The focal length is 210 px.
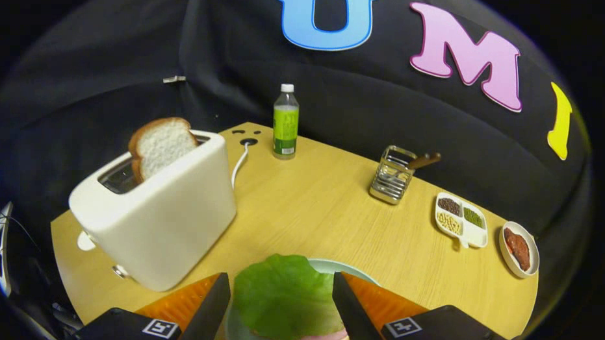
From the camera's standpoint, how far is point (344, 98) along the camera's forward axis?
591 mm

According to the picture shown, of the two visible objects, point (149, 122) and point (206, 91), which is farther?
point (206, 91)

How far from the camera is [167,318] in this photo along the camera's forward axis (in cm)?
6.1

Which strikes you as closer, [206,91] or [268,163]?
[268,163]

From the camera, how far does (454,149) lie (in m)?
0.488

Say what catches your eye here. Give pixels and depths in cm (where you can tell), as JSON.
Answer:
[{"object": "wire holder", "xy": [394, 175]}, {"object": "leafy greens", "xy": [285, 296], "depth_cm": 16.9}, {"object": "small bowl", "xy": [519, 249]}, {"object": "green bottle", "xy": [286, 122], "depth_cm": 49.2}, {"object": "divided dish", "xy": [462, 219], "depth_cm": 36.0}, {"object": "toaster", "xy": [157, 217], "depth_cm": 16.4}]

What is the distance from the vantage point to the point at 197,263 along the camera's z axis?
0.800ft

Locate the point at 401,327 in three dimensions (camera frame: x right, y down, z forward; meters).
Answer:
(0.044, 0.073, 0.057)

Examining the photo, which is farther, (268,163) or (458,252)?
(268,163)

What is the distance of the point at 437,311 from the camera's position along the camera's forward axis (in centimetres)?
6.2

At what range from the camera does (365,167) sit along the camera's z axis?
554mm

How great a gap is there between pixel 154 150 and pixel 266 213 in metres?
0.226

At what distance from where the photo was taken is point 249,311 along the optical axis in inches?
6.19

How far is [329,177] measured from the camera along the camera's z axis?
1.597 ft

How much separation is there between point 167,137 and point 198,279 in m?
0.211

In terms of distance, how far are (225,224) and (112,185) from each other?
7.02 inches

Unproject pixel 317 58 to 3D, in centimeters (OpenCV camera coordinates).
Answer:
(5.2, -39.1, 56.4)

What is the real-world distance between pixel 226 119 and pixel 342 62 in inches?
21.71
